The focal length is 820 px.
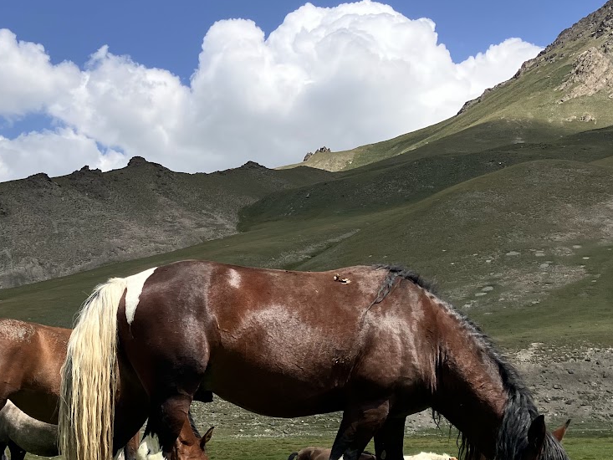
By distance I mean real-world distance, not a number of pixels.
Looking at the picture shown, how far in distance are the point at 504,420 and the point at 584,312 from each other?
65172 millimetres

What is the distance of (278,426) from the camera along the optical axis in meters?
52.4

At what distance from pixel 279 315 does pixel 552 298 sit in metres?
71.6

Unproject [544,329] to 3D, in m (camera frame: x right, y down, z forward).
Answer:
(18.10, 7.96, 66.21)

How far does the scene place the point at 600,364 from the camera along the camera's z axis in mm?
57892

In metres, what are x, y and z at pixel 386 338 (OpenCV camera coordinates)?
(0.92, 1.30, 9.80)

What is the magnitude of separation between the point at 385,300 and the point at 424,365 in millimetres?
900

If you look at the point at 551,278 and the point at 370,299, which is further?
the point at 551,278

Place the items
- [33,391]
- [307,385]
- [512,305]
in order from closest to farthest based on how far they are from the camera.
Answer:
1. [307,385]
2. [33,391]
3. [512,305]

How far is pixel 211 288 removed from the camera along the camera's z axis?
31.6 ft

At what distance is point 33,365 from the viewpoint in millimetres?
14220

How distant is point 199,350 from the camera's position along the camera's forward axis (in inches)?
368

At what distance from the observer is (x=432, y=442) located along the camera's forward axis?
45.4 meters

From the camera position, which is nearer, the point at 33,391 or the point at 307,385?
the point at 307,385

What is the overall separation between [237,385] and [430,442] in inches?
1489

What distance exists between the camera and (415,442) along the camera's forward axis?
148ft

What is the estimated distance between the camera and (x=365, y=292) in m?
10.1

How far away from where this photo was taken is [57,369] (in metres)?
14.4

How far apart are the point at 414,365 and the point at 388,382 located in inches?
15.8

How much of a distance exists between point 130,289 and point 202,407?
49.5 meters

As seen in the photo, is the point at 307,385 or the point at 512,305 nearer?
the point at 307,385

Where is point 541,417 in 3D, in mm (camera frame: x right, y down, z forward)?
(2737, 2246, 10000)

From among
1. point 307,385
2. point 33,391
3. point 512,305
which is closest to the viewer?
point 307,385
